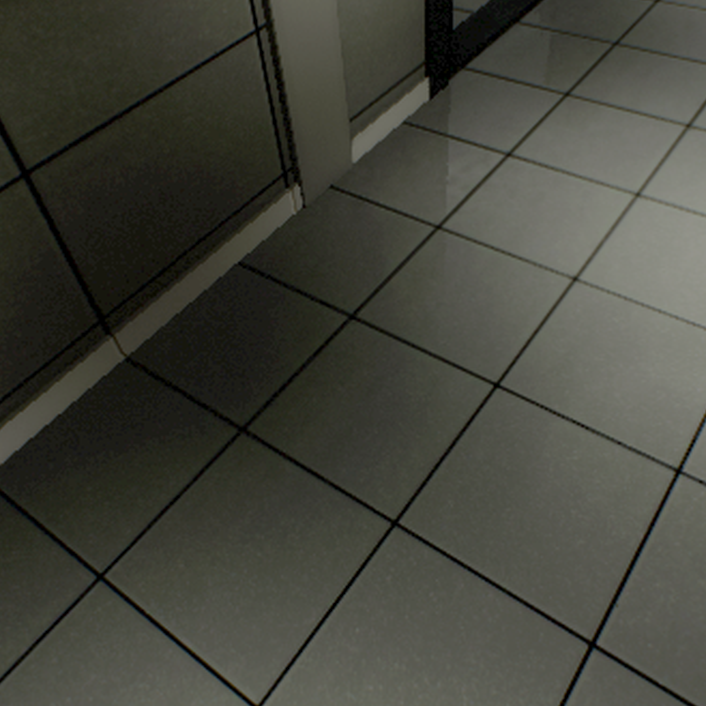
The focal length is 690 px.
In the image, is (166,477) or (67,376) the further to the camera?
(67,376)

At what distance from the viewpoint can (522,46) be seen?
10.3 feet

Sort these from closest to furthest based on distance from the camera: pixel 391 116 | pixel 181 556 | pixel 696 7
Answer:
pixel 181 556
pixel 391 116
pixel 696 7

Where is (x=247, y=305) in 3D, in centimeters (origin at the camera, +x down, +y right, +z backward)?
(-15, -33, -219)

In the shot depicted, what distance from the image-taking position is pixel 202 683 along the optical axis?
57.1 inches

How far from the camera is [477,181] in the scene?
2514mm

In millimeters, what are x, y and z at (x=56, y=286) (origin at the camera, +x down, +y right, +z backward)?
(-174, -773, -1809)

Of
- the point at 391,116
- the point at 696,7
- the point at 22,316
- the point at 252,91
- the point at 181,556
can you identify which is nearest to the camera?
the point at 181,556

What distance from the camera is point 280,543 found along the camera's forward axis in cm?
164

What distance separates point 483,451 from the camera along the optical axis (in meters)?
1.76

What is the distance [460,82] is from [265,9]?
1.24 m

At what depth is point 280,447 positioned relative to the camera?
183 cm

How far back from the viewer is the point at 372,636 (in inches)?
58.3

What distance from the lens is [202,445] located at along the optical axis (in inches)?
72.9

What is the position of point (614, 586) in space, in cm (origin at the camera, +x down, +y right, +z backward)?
(52, 58, -150)

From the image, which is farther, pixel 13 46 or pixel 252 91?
pixel 252 91

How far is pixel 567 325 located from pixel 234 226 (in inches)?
43.6

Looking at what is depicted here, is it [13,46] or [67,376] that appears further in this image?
[67,376]

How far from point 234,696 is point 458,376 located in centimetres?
98

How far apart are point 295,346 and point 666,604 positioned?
3.86 ft

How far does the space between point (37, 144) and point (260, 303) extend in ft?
2.63

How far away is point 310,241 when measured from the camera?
237 cm

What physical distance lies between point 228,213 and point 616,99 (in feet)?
5.53
